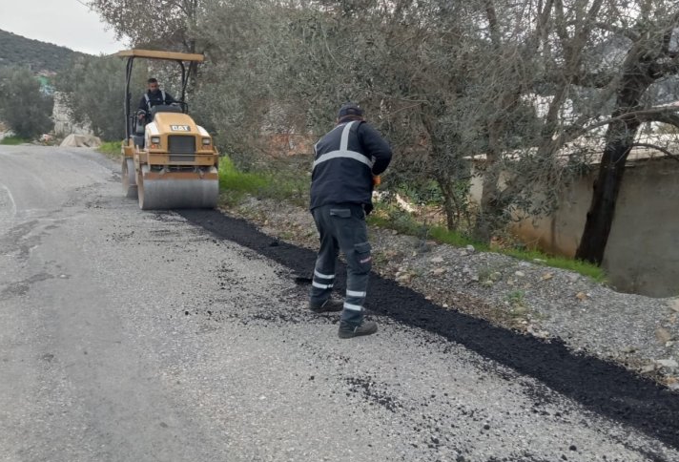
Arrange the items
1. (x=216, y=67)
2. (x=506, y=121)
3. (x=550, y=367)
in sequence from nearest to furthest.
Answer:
(x=550, y=367) → (x=506, y=121) → (x=216, y=67)

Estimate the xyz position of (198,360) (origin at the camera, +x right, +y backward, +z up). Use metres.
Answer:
(-1.03, -4.51, -0.94)

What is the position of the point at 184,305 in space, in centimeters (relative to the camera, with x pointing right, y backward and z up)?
(-145, -578, -70)

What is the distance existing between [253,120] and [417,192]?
13.5 ft

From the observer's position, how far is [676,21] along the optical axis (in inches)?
233

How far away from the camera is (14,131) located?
38.6 metres

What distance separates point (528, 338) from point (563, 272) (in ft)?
4.82

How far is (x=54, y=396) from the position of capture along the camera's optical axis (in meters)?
3.86

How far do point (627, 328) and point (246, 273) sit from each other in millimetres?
3864

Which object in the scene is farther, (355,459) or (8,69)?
(8,69)

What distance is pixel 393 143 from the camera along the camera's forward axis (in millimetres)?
7498

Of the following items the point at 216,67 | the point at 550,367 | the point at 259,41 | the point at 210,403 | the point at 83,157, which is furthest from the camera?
the point at 83,157

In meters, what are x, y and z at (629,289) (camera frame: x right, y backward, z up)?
(4.64, -10.27, -0.94)

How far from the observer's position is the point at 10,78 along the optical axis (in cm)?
3695

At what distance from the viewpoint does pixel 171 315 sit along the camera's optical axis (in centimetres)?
549

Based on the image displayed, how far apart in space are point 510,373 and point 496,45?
3678mm

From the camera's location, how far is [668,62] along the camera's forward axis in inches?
251

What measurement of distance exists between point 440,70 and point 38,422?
5422 millimetres

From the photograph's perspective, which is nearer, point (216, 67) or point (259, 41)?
point (259, 41)

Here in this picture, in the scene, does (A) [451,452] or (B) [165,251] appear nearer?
(A) [451,452]

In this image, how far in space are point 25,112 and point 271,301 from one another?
37935 mm

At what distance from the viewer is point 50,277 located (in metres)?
6.54

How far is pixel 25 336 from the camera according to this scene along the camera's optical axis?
4.86 meters
